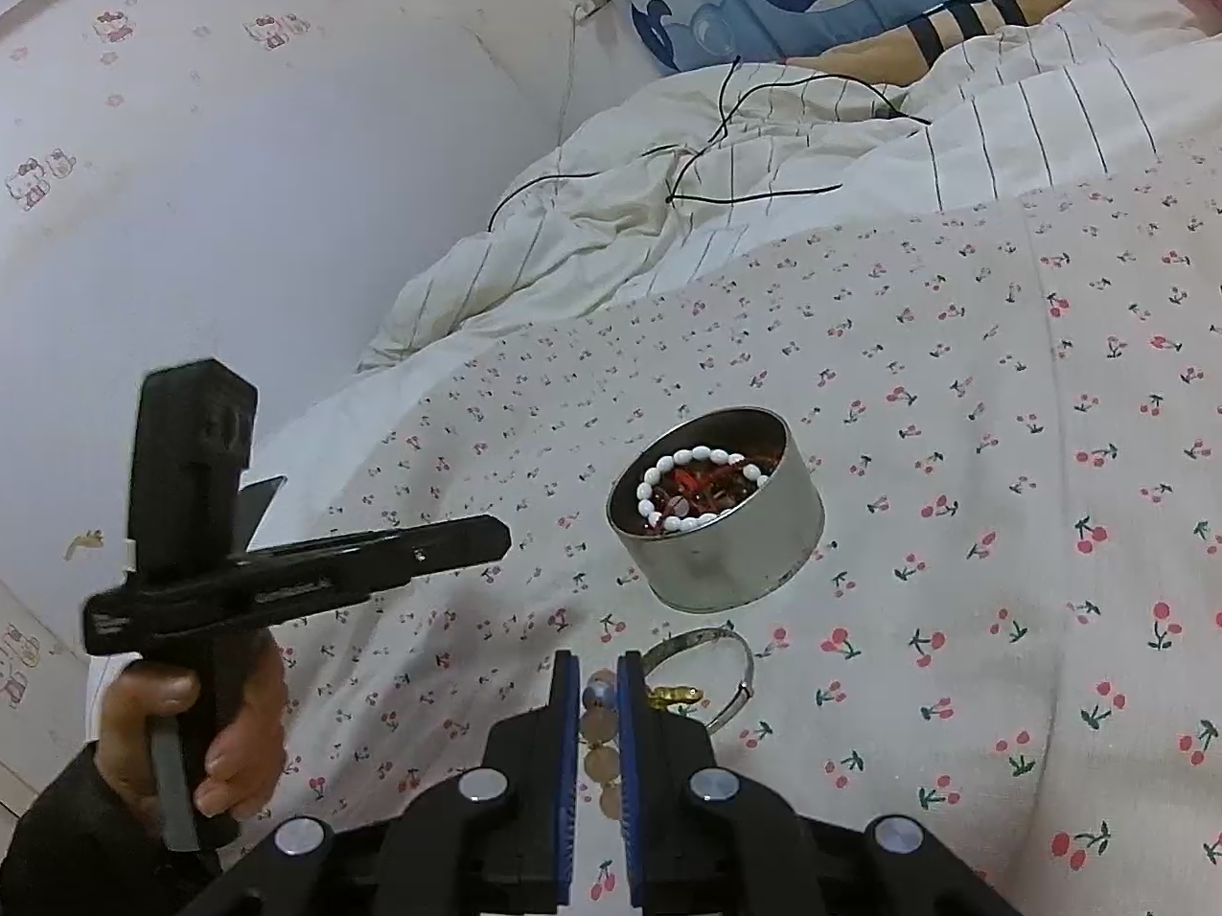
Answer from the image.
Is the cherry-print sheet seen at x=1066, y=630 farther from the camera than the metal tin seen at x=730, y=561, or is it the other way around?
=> The metal tin.
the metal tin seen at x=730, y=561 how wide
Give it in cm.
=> 8.9 cm.
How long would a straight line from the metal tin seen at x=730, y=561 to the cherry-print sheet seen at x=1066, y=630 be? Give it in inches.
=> 5.6 in.
